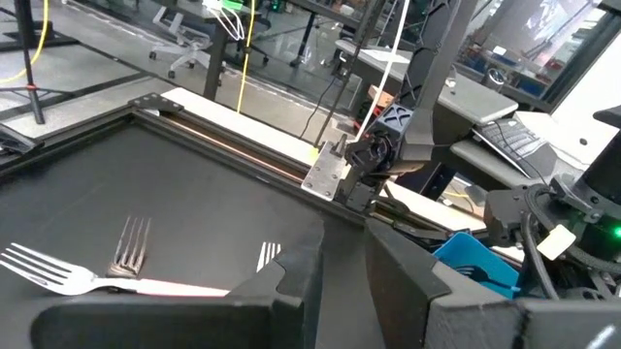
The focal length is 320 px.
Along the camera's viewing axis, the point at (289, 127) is 263cm out.
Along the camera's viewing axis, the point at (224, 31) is 186cm out.
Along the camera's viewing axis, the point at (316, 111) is 303cm out.
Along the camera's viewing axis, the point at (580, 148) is 99cm out.
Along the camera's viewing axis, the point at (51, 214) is 30cm out.
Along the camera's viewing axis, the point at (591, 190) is 26cm out.
